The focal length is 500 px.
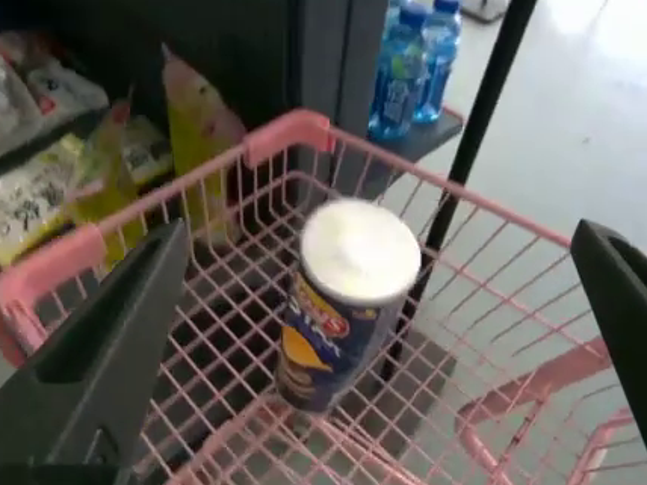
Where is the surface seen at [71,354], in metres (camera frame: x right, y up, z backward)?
(-0.045, -0.020, -0.088)

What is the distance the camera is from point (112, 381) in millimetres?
85

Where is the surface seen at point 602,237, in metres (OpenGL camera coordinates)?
(0.064, 0.001, -0.111)

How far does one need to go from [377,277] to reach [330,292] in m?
0.03

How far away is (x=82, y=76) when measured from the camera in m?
0.81

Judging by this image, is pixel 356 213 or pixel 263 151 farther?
pixel 263 151

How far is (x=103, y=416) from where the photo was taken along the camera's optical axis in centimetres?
8.1

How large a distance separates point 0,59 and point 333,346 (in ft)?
2.40

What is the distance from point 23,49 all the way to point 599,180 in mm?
1832

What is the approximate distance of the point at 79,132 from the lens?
74.8 cm

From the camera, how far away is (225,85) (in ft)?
1.78

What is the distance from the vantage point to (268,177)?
0.55 metres

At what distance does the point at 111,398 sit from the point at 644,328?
0.321 feet

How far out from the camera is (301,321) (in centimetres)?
31.7

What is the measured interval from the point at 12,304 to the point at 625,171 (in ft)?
6.84

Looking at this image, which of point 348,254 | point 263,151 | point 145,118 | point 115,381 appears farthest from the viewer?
point 145,118

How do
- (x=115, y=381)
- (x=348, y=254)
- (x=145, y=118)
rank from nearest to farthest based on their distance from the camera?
(x=115, y=381), (x=348, y=254), (x=145, y=118)

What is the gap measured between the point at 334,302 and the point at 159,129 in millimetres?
530

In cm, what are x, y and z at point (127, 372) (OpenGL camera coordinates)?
(-3.6, -2.4, -9.1)

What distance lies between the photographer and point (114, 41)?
2.237 feet

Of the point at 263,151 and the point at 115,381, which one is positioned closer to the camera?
the point at 115,381

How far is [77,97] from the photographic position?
790mm

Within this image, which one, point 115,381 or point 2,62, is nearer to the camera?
point 115,381
